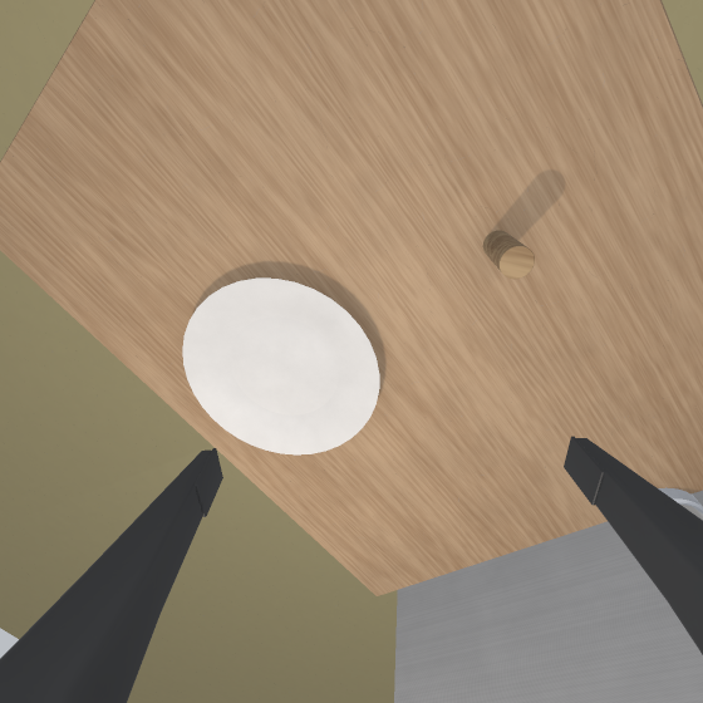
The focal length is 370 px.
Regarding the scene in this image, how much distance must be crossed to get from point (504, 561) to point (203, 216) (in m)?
0.697

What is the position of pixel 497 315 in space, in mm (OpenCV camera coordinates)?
(157, -38, 399)

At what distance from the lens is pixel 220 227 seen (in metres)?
0.398

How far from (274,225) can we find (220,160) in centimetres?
7.8

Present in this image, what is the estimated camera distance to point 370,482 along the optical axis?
0.534 m

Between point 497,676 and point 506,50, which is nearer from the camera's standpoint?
point 506,50

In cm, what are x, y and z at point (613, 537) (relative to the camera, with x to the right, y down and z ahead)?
(39.2, 27.9, 55.6)

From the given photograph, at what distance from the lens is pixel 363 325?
0.426 meters

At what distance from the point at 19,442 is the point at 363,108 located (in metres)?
2.632

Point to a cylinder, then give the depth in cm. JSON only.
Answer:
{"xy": [509, 254], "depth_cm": 29.6}

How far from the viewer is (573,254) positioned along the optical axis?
14.22 inches

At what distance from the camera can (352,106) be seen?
13.07 inches

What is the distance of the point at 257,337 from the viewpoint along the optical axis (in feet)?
1.468

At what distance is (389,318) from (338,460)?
0.743 feet

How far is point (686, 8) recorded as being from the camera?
0.940 metres

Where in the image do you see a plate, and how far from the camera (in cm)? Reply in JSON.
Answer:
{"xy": [280, 365], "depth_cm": 46.1}

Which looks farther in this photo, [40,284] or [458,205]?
[40,284]

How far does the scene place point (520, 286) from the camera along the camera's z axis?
382mm
